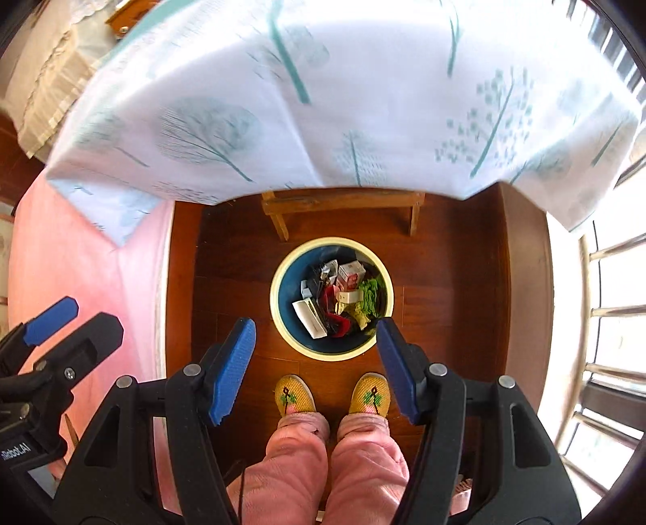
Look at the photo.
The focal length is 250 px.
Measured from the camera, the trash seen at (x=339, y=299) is 57.0 cm away.
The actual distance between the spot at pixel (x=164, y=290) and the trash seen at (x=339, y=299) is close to 42.5 cm.
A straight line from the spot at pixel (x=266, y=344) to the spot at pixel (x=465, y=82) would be 77.5 cm long.
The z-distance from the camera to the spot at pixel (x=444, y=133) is 14.5 cm.
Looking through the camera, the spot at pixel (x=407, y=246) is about 68.8 cm away.
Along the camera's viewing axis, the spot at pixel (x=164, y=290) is 52.0 cm out.
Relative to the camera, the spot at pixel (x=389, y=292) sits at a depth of 45.2 cm.
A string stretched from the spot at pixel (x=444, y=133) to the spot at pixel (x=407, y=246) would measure 57.3 cm.
